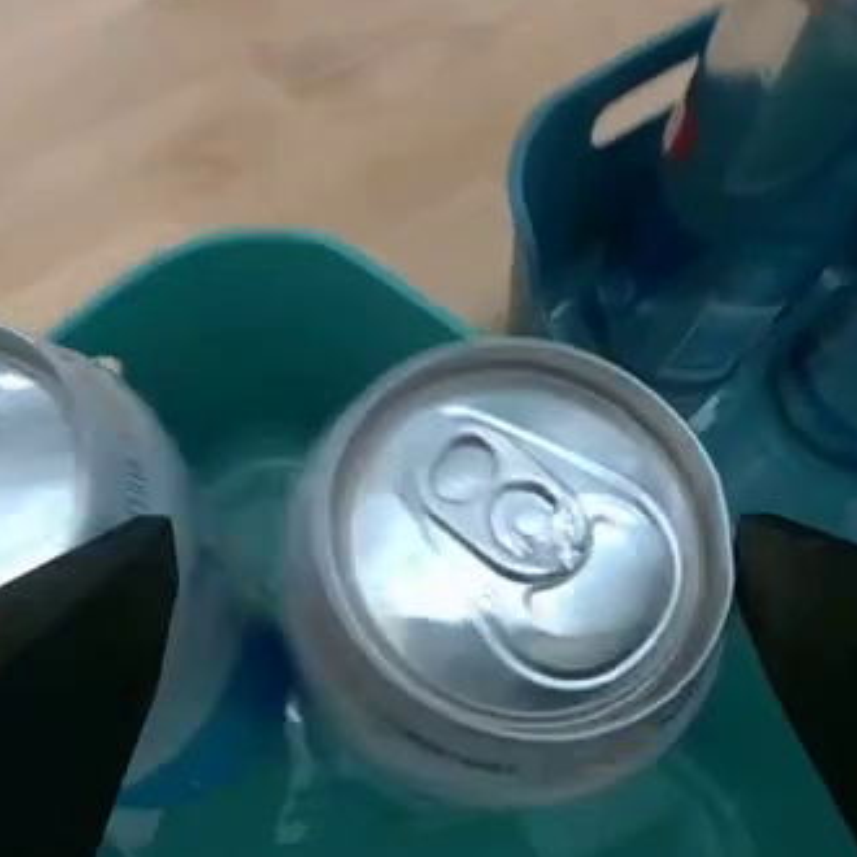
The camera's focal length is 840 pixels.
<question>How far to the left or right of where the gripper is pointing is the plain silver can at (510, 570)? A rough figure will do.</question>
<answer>Right by 7mm</answer>
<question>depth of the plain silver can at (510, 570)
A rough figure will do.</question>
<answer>105mm</answer>
